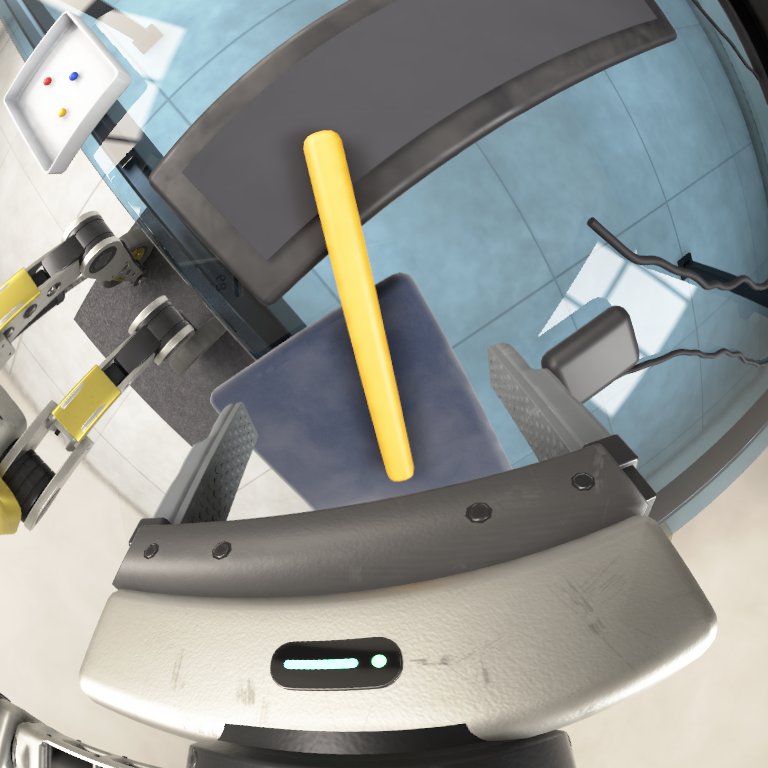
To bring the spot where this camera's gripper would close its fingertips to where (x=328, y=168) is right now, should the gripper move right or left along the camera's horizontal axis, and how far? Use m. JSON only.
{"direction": "left", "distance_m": 0.027}

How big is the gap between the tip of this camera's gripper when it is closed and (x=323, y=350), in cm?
13.3

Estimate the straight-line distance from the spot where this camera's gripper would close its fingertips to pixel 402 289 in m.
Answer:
0.13

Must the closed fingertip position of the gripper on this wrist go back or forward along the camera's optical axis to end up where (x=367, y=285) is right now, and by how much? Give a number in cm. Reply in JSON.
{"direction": "forward", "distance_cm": 8.0}

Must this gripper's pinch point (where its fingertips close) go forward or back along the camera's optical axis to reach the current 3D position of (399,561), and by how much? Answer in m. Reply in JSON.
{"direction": "back", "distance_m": 0.101}

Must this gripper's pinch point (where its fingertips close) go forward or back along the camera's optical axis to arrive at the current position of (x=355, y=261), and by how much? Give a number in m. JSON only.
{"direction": "forward", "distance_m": 0.071}

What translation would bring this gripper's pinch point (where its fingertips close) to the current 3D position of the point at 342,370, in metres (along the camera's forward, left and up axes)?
(0.132, 0.026, 0.015)

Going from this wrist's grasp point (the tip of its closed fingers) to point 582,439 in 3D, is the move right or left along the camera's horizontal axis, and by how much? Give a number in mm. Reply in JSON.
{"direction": "right", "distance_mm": 60}

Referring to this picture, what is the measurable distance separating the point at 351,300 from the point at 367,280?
0.02 m

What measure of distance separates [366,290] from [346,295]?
0.047 feet

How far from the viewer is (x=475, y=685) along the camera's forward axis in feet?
0.10

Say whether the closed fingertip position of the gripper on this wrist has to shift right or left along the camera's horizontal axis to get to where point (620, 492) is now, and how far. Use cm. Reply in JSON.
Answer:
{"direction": "right", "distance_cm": 5.0}

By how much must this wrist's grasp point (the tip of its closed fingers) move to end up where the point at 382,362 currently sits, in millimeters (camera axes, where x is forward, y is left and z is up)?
(107, -7, 20)

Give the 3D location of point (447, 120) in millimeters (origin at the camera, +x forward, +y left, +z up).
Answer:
(199, -46, 189)

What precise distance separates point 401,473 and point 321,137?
0.911ft

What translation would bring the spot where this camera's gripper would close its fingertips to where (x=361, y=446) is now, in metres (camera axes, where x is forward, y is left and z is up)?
(0.169, 0.013, -0.054)

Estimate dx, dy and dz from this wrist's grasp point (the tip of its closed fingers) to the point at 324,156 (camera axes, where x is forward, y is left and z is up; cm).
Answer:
(3.6, 3.0, 14.9)

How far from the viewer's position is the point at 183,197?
0.21 meters

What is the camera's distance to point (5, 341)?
32.1cm

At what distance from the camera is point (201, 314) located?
0.98 metres
